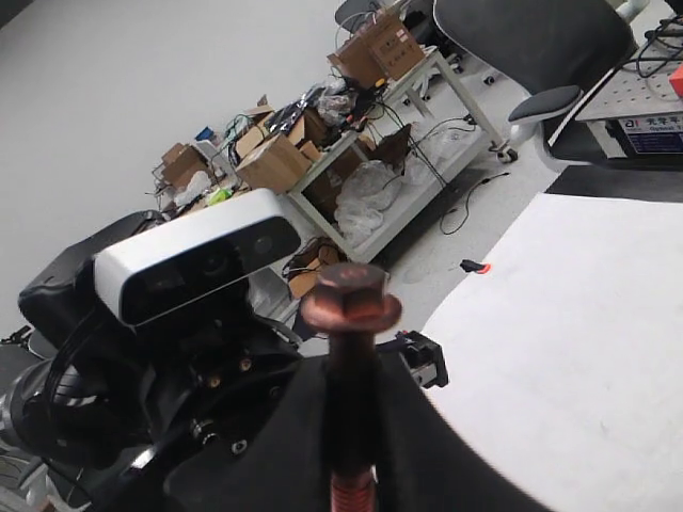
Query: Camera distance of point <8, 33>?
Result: 309 cm
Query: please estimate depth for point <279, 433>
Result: 9 cm
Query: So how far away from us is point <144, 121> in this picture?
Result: 343 cm
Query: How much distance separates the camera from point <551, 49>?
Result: 155 cm
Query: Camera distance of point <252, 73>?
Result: 357 cm
